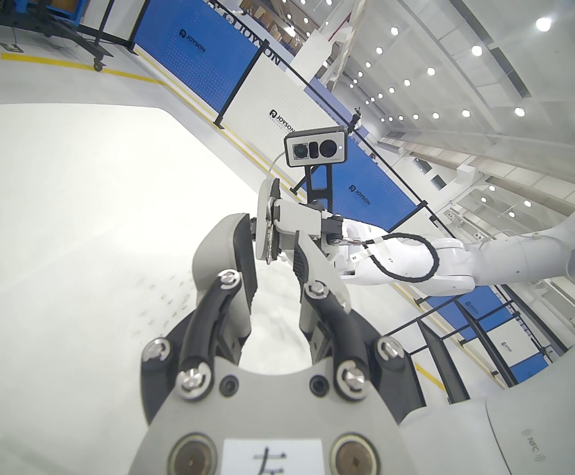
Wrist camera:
Estimate the distance between the camera and the spot at x=145, y=164. 0.38 m
dist the spot at x=145, y=164 to the spot at x=165, y=35? 3.48 m
Which one is closer up, the spot at x=380, y=214 or the spot at x=139, y=229? The spot at x=139, y=229
Need the farther of the spot at x=373, y=169 and the spot at x=503, y=333 from the camera. The spot at x=503, y=333
Does the spot at x=165, y=35 fall at a range of less than 5.4 m from the camera? (Y/N) Y
Checking: how far is the spot at x=402, y=146 from my camera right now? 6.70 m
how far apart the spot at x=402, y=146 and the spot at x=380, y=214 4.90 m
How far would I have to move to get from the spot at x=373, y=169 to the spot at x=139, y=229 in a straight line? 3.20 m
